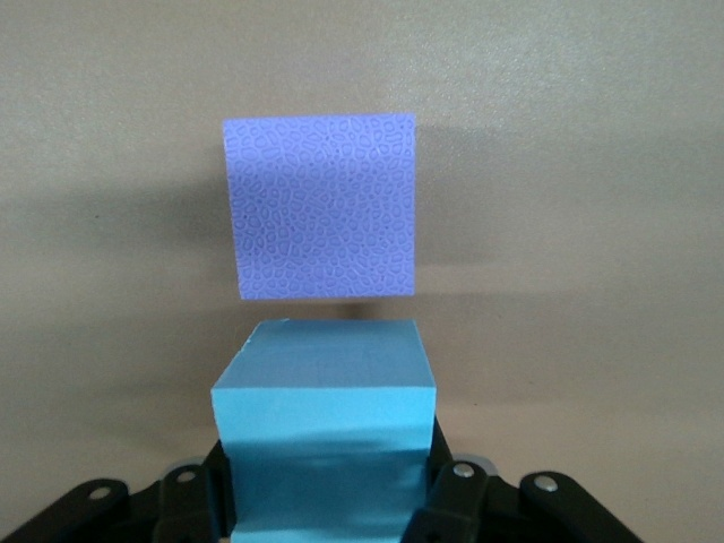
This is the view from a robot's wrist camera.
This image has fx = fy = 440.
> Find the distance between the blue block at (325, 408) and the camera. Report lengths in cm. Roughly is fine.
12 centimeters
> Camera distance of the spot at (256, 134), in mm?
130 millimeters
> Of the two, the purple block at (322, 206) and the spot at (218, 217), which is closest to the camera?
the purple block at (322, 206)
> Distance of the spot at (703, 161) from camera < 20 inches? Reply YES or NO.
YES
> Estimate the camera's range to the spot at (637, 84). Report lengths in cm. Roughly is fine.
18 centimeters
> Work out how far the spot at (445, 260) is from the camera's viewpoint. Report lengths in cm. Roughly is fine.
21 centimeters
